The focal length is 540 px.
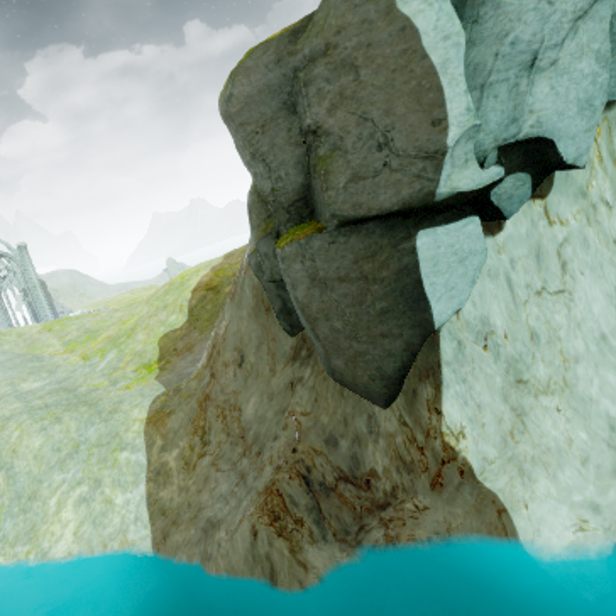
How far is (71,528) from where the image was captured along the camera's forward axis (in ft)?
59.3

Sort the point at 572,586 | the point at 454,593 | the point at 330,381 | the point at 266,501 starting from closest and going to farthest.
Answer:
the point at 572,586
the point at 454,593
the point at 266,501
the point at 330,381

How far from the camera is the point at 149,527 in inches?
684

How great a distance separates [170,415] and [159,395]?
1798 mm

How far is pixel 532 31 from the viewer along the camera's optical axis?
12332mm

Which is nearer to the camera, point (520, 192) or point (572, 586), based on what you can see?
point (572, 586)

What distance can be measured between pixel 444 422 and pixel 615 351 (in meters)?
4.20

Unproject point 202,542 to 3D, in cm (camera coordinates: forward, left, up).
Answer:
(1541, 318, -697)

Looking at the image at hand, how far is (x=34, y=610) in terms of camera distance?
16.3 meters

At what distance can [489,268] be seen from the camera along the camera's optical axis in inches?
599

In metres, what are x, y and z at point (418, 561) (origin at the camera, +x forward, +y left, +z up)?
(13.89, -2.67, -6.37)

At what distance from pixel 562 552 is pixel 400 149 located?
9828mm

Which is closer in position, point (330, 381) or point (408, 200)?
point (408, 200)

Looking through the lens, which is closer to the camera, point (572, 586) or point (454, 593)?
point (572, 586)

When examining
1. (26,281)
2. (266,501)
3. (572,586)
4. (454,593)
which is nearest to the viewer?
(572,586)

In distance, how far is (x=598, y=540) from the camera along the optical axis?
1289cm

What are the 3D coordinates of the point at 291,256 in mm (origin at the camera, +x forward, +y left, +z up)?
(14317, 524, 1315)

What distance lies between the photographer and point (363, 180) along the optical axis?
542 inches

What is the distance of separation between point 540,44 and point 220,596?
50.4 ft

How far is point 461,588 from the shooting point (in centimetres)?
1329

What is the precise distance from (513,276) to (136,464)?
45.6 feet

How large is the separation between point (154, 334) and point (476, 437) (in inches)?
764

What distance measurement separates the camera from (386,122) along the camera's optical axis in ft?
44.3
